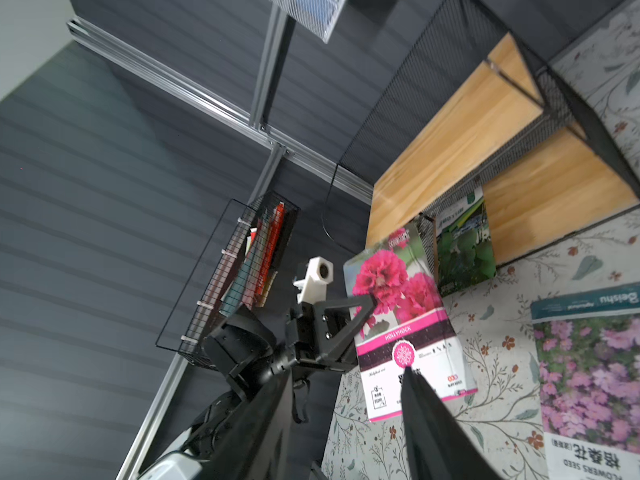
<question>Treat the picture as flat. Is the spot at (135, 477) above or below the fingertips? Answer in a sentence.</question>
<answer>In the picture, the spot at (135, 477) is below the fingertips.</answer>
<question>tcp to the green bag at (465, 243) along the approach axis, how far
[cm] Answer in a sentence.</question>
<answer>In the gripper's forward direction, the gap from the tips to the green bag at (465, 243) measures 35.3 cm.</answer>
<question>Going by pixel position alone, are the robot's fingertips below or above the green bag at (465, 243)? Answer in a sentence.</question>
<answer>The robot's fingertips appear below the green bag at (465, 243) in the picture.</answer>
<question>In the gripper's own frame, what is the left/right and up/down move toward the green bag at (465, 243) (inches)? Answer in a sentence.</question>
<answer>The alignment correction needed for the green bag at (465, 243) in the tool frame is 7.9 in to the right and 5.3 in down.</answer>
